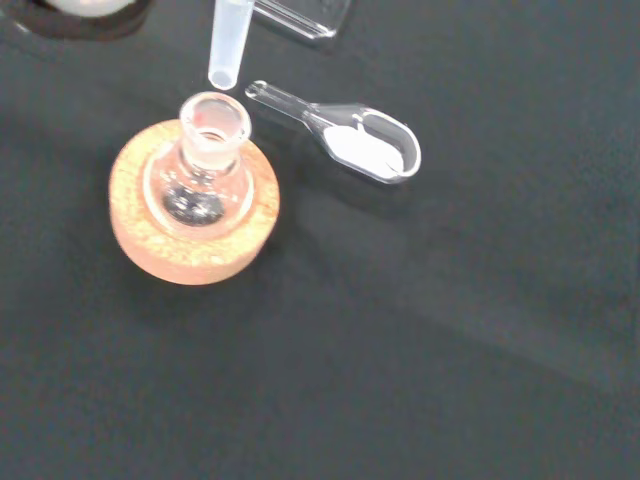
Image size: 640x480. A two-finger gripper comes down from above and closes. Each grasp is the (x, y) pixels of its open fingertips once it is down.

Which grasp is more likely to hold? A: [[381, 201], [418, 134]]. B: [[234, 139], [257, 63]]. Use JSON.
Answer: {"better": "A", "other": "off_balance"}

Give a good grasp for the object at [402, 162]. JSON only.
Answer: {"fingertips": [[282, 155], [303, 79]]}

